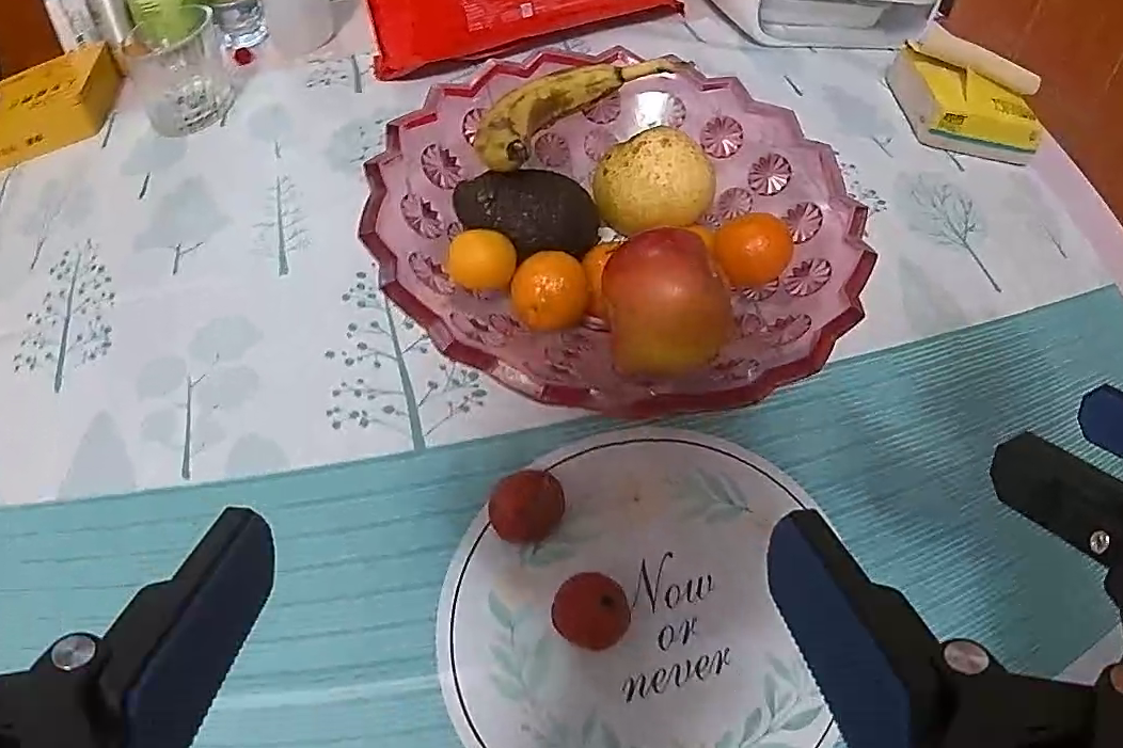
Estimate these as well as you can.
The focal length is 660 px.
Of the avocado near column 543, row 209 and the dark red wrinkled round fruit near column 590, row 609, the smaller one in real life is the dark red wrinkled round fruit.
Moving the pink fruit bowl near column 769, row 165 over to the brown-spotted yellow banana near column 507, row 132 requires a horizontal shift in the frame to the left.
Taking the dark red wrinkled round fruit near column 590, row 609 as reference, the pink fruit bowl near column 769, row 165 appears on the right side in the photo.
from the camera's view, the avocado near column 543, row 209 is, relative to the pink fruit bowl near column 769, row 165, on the left.
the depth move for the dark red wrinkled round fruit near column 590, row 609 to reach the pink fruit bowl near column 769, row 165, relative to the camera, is farther
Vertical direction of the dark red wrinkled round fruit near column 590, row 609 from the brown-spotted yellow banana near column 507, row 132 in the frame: down
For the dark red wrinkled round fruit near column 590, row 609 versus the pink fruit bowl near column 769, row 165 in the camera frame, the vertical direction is down.
